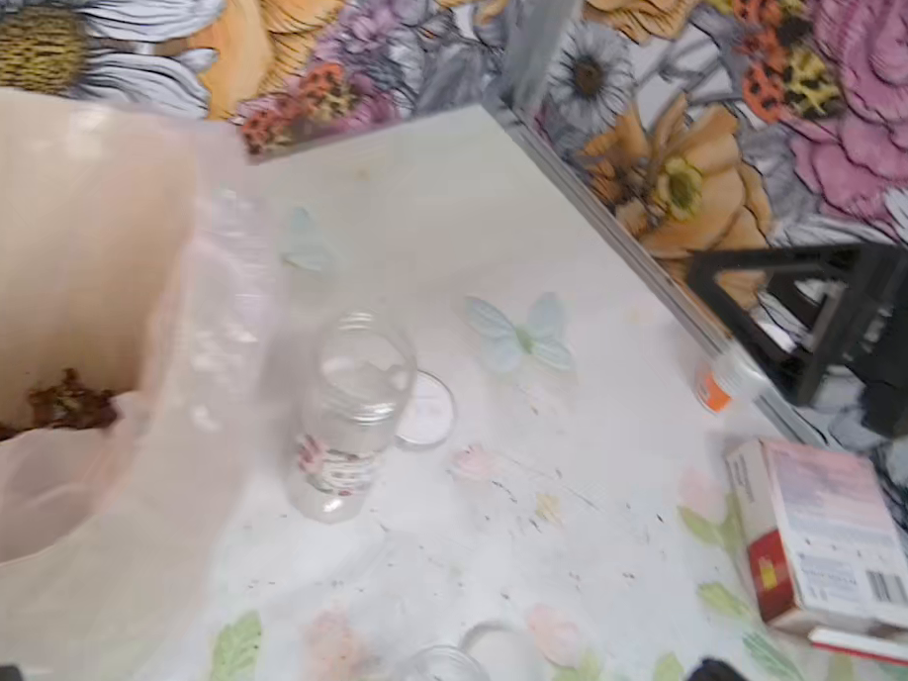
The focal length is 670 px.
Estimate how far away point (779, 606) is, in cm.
49.1
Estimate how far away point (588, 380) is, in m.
0.611
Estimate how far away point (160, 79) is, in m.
0.611
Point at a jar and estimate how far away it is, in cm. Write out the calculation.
Location: (362, 357)
Edge pixels: (301, 401), (394, 433)
Span in the image = sqrt((394 - 301)^2 + (433 - 401)^2) = 98 px
Physical span: about 5.7 cm
Distance from the camera = focal length * physical span / span in the image = 670 * 5.7 / 98 = 39.0 cm
